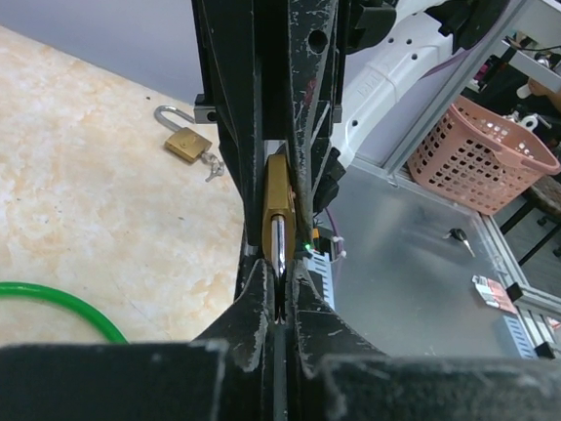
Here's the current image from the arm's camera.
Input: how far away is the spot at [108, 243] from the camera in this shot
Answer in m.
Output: 0.471 meters
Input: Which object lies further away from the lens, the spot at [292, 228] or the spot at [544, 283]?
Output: The spot at [544, 283]
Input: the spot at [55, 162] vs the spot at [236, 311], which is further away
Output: The spot at [55, 162]
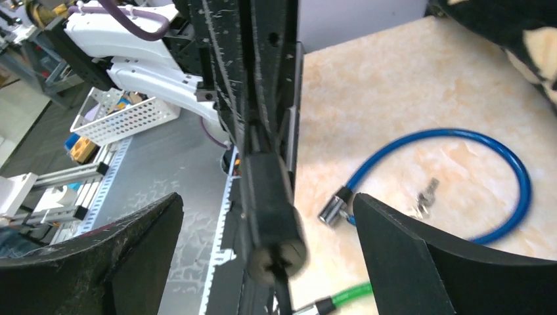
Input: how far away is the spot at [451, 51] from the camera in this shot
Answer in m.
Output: 0.484 meters
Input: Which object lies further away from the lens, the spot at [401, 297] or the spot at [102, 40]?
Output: The spot at [102, 40]
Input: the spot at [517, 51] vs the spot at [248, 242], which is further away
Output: The spot at [517, 51]
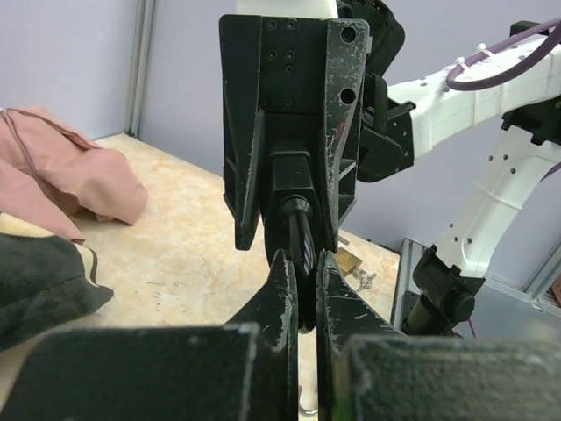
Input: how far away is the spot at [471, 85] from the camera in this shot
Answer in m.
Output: 0.328 meters
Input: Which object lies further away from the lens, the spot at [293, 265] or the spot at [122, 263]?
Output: The spot at [122, 263]
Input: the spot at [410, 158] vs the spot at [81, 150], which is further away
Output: The spot at [81, 150]
